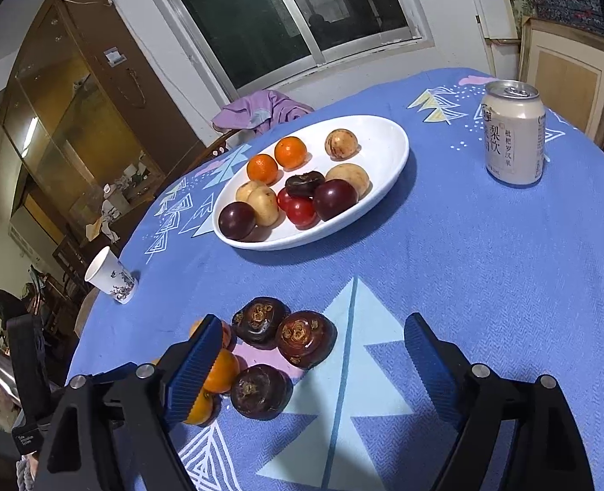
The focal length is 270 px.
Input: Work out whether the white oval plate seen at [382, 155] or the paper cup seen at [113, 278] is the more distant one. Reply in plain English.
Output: Comparing the paper cup seen at [113, 278] and the white oval plate seen at [382, 155], the more distant object is the paper cup.
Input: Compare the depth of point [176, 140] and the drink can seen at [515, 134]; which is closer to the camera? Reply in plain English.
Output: In this photo, of point [176, 140] and the drink can seen at [515, 134], the one closer to the camera is the drink can seen at [515, 134].
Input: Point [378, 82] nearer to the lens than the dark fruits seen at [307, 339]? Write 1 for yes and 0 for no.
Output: 0
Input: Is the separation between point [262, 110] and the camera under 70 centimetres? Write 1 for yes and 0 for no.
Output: 0
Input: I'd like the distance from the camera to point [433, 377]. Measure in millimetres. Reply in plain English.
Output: From the viewpoint of this photo, point [433, 377] is 78 millimetres away.
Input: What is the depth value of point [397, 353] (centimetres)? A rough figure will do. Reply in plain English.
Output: The range from the camera to point [397, 353] is 16 centimetres.
